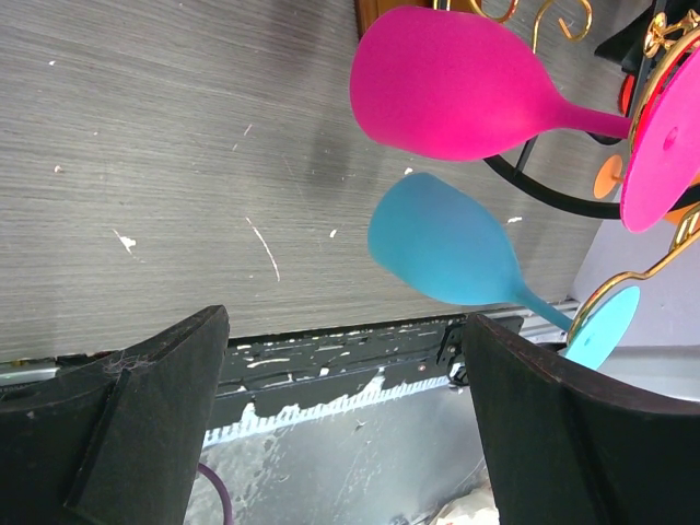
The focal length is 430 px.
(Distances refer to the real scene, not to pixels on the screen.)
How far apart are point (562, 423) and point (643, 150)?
4.70 inches

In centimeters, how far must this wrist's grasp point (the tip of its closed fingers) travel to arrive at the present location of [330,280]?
31.6

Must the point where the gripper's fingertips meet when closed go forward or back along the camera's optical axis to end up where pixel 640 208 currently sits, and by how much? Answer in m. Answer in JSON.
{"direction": "forward", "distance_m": 0.019}

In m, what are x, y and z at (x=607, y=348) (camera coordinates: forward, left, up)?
(0.262, -0.159, -0.052)

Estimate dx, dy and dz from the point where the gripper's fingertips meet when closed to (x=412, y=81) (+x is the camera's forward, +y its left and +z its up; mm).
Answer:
(81, -36, 116)

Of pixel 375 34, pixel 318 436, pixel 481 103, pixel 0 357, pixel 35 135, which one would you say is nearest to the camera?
pixel 481 103

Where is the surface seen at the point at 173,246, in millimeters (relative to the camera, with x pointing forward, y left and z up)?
(351, 145, 15)

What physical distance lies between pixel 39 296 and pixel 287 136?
8.87 inches

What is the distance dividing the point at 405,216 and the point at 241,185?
0.144 m

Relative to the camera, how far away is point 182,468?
109 millimetres

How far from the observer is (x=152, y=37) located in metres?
0.280

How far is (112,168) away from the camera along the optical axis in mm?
301

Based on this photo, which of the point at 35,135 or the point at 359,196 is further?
the point at 359,196

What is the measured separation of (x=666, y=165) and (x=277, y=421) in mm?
463

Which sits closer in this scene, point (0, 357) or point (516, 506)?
point (516, 506)

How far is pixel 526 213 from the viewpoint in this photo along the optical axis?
24.53 inches

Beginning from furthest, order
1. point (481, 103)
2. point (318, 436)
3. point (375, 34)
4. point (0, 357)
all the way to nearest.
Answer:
point (318, 436) → point (0, 357) → point (375, 34) → point (481, 103)

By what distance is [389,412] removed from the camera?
0.645 m

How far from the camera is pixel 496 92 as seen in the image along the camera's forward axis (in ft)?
0.689

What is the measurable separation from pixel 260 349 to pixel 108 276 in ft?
0.565

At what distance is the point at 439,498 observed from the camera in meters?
0.908

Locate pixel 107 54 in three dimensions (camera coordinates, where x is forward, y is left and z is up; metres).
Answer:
(0.271, 0.155, 0.135)

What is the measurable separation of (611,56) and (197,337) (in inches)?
22.80

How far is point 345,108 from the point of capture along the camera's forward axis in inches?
15.11

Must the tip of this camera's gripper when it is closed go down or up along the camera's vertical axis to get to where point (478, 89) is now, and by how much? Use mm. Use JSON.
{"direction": "up", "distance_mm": 105}

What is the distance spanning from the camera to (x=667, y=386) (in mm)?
467

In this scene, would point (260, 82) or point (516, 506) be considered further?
point (260, 82)
